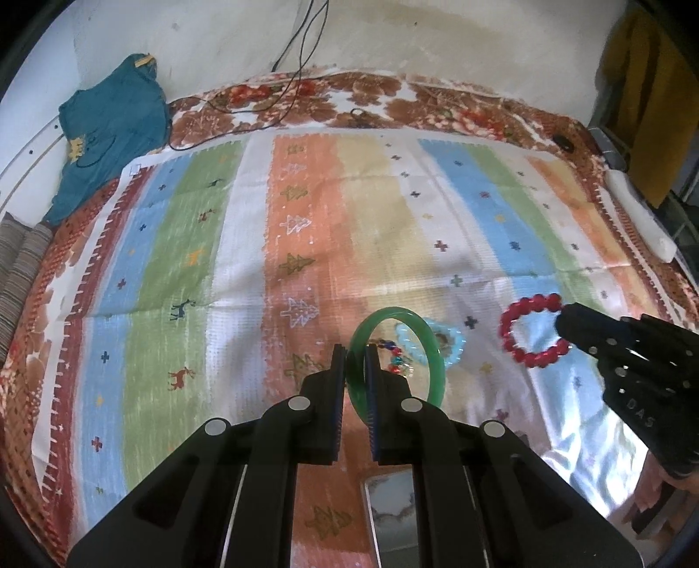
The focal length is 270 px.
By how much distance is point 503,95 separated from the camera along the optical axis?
69.4 cm

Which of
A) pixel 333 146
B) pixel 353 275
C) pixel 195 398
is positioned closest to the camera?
pixel 195 398

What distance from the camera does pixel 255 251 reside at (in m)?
0.326

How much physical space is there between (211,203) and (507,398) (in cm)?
48.9

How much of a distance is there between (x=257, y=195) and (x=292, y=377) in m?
0.282

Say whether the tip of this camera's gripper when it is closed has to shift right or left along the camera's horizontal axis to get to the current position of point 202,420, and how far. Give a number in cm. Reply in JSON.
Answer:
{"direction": "left", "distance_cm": 14.8}

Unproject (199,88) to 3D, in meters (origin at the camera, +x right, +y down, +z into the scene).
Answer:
(-0.508, -0.657, 0.587)

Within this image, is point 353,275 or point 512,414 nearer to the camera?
point 512,414

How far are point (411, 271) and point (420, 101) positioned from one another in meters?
0.614

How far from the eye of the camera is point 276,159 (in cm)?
43.9

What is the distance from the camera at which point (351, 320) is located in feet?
0.941

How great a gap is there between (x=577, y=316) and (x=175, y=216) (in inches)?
19.87

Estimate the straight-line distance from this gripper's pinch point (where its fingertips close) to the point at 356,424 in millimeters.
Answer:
134

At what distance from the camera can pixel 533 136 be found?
0.631 metres

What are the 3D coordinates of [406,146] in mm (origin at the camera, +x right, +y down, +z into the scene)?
(111, -304, 510)

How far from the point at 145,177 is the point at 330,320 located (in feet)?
1.763

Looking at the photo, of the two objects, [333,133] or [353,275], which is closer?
[353,275]

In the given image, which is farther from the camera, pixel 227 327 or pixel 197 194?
pixel 197 194

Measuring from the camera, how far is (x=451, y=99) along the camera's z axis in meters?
0.636

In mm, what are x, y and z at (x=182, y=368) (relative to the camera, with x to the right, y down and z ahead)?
(-183, 86, 234)

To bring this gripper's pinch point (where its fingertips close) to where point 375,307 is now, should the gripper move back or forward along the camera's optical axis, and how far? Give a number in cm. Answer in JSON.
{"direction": "forward", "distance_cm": 16.6}

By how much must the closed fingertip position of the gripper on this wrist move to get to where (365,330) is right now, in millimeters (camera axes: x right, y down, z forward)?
(6, -15, -3)

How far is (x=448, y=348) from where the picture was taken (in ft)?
0.896

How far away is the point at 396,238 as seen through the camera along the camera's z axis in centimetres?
35.2

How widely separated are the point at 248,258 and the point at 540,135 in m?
0.968

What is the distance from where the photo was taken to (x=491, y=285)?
321 millimetres

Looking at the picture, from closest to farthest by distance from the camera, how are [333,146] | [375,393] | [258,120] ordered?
[375,393] → [333,146] → [258,120]
